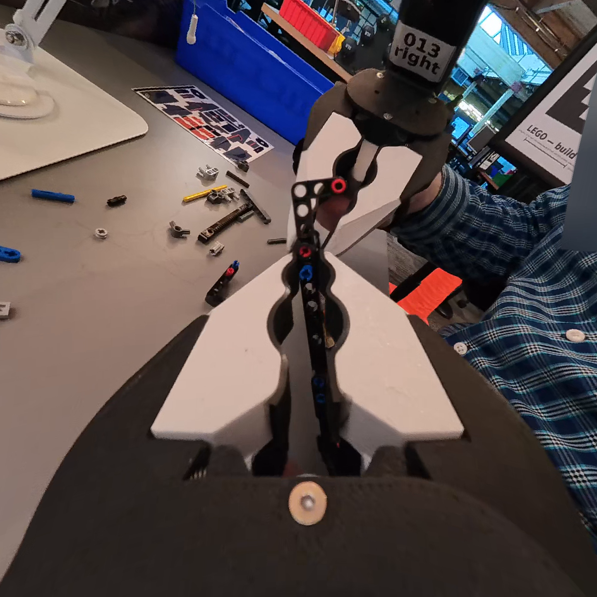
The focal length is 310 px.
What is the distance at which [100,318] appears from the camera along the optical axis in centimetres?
19.7

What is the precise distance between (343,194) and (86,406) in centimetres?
20.8

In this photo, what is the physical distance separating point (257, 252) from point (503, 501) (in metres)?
0.293

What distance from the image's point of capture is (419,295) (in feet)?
6.233

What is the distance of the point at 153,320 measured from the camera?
0.215 metres

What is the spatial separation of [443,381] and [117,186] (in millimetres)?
301

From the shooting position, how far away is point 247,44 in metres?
0.488

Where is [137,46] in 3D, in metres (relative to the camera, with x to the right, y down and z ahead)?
(-0.250, -0.395, 0.484)

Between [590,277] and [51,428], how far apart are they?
0.367 meters

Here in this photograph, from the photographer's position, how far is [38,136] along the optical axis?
0.842 feet

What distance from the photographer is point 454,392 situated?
0.071m

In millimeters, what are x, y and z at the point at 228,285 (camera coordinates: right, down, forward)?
(-60, -12, 272)

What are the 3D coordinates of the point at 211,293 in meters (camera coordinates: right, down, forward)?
(-0.066, -0.004, 0.244)

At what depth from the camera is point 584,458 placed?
0.178m

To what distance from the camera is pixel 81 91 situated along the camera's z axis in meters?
0.325

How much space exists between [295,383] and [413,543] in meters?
0.203

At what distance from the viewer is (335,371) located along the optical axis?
77 millimetres

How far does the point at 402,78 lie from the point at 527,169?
516 mm
